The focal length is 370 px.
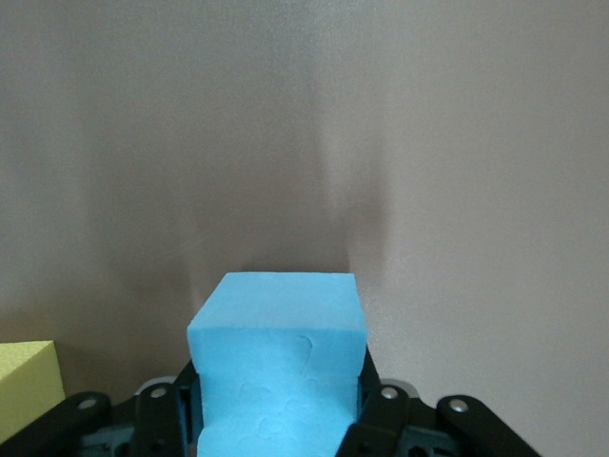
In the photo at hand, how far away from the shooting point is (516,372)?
198mm

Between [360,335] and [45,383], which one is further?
[45,383]

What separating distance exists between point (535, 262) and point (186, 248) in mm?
175

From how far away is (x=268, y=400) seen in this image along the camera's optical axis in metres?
0.125

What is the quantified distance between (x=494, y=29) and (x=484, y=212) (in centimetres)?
8.2

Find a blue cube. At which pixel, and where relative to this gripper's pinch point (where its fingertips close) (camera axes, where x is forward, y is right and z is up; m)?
[279,367], offset (-0.042, 0.001, 0.017)

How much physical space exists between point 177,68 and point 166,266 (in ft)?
0.304

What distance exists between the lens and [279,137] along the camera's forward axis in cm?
17.0

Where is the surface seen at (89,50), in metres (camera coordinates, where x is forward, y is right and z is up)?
(0.161, -0.096, 0.080)

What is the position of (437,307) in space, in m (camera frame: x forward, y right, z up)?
(0.189, 0.067, -0.038)

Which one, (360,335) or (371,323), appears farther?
(371,323)

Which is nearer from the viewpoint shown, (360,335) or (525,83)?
(360,335)

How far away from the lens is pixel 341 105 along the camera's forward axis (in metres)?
0.168

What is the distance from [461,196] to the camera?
17.8 cm

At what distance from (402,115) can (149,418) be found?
0.152 m

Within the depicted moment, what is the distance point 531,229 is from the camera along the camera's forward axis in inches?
7.17

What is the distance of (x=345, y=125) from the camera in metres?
0.169

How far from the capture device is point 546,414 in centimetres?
20.4
